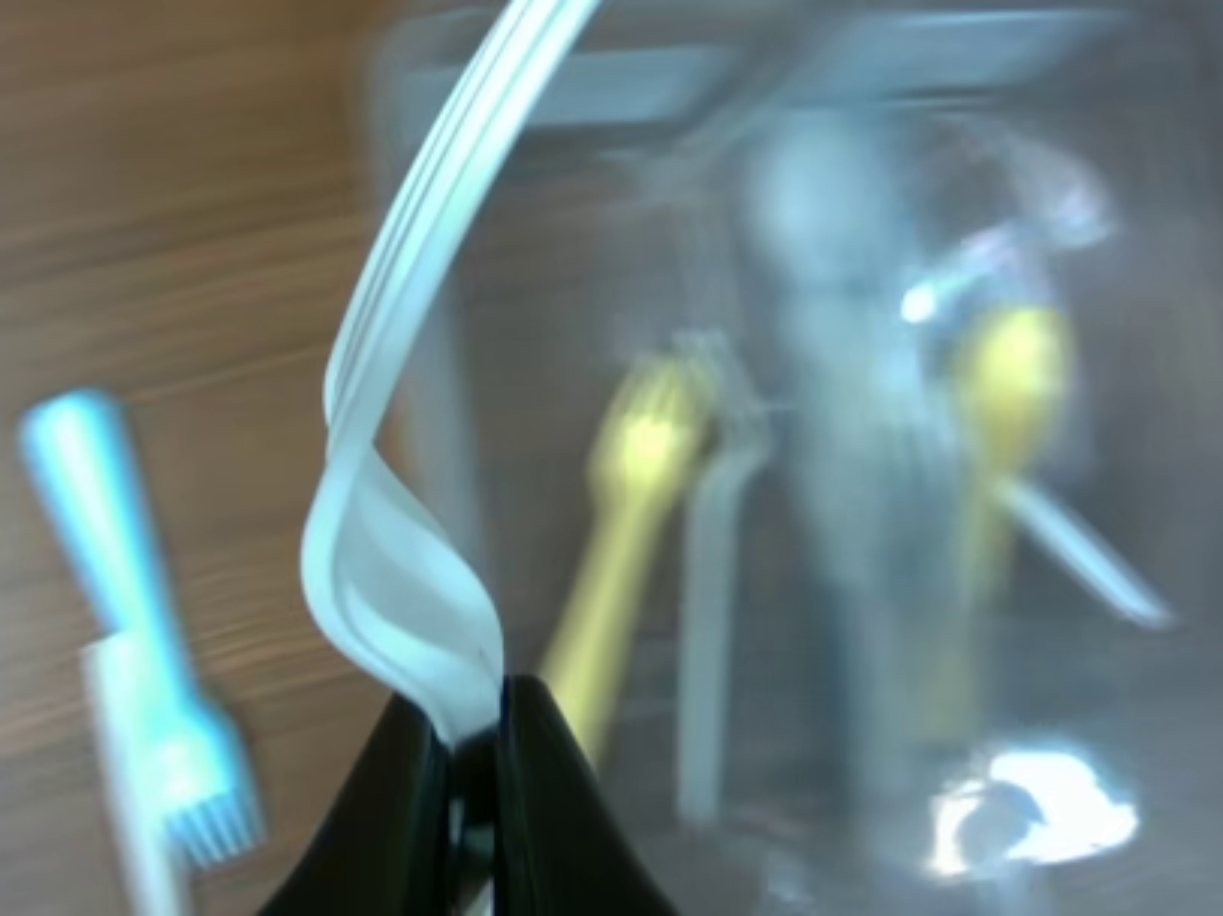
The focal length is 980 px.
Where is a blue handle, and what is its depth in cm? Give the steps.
Position in the image: (79, 453)
Endpoints: (60, 395), (163, 704)
Size in pixels = √((163 − 60)² + (704 − 395)²) = 326 px
Physical size ≈ 10.3 cm
Distance from the camera = focal length × physical size ÷ size in pixels = 980 × 10.3 ÷ 326 = 31.0 cm
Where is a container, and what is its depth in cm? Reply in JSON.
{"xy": [878, 164], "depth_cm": 37.2}
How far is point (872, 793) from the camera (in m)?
0.35
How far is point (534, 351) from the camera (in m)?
0.34
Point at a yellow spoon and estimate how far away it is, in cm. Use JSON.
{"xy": [649, 432], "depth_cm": 34.9}
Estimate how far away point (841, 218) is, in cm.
36.7
